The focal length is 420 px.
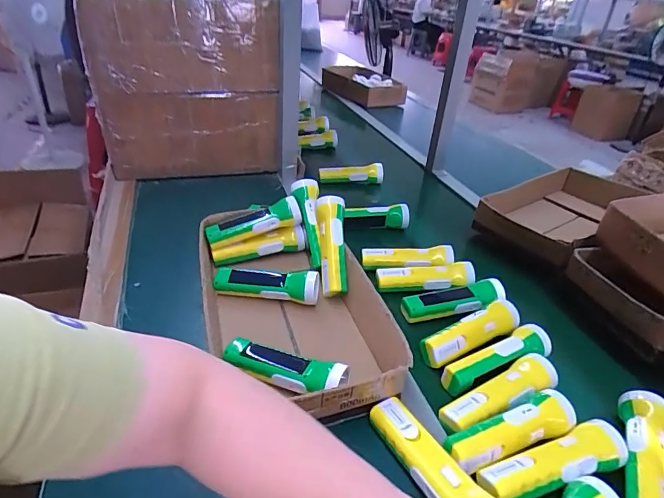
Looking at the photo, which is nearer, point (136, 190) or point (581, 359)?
point (581, 359)

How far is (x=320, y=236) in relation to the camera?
72.5 centimetres

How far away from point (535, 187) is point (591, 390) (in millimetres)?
551

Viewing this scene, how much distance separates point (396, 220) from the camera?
0.92 metres

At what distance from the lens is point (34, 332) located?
0.794 feet

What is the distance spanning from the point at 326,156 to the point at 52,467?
135.7 cm

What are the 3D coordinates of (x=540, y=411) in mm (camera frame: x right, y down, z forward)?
(247, 192, 500)

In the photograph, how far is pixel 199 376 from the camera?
32.0 centimetres

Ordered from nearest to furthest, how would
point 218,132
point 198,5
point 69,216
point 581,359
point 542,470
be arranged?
point 542,470 → point 581,359 → point 198,5 → point 218,132 → point 69,216

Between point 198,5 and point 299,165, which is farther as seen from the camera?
point 299,165

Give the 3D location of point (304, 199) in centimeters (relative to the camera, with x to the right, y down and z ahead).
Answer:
(-4.9, -9.0, 76.2)

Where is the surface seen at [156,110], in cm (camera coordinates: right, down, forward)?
(-40.5, -31.9, 97.3)

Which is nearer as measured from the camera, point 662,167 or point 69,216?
point 662,167

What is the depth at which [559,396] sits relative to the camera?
0.52 metres

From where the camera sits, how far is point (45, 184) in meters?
1.85

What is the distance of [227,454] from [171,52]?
91.1cm

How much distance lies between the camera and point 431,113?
2069 mm

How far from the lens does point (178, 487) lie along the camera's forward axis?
16.99 inches

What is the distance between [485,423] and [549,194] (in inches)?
33.69

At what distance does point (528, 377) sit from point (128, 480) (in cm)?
47.9

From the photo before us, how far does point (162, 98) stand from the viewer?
0.96 metres

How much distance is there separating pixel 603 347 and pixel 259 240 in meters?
0.61

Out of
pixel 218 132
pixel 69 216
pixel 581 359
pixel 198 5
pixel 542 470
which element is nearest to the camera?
pixel 542 470
